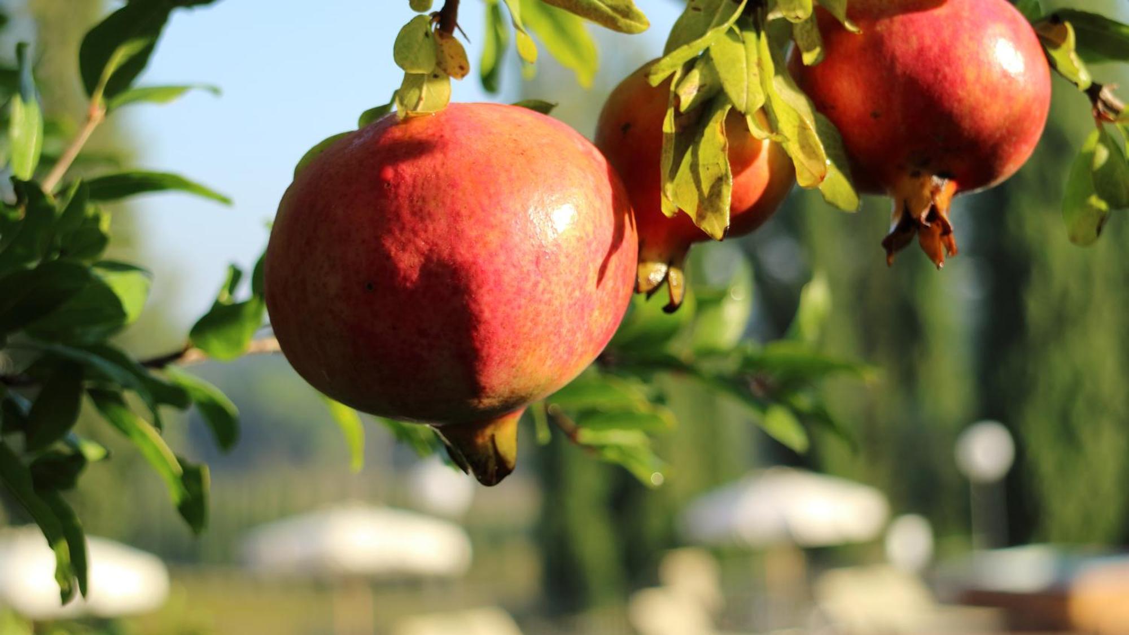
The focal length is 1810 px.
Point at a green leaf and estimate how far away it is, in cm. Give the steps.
Pixel: (791, 115)
Endpoints: (752, 31), (817, 184)
Span in the image = √((817 − 752)² + (184 − 31)²) = 166 px
Real span ≈ 4.2 cm
Depth = focal length × real span / span in the image = 1810 × 4.2 / 166 = 45.8 cm
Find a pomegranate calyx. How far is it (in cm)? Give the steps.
Pixel: (922, 217)
Endpoints: (921, 250), (924, 173)
Span in the image = √((924 − 921)² + (250 − 173)²) = 77 px
Real span ≈ 2.1 cm
Depth = focal length × real span / span in the image = 1810 × 2.1 / 77 = 49.4 cm
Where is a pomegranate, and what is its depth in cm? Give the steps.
Pixel: (450, 270)
Endpoints: (274, 324), (630, 216)
Span in the image = √((630 − 274)² + (324 − 216)²) = 372 px
Real span ≈ 8.7 cm
Depth = focal length × real span / span in the image = 1810 × 8.7 / 372 = 42.3 cm
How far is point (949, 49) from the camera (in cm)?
47.1
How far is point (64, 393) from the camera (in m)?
0.609
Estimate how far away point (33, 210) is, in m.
0.578
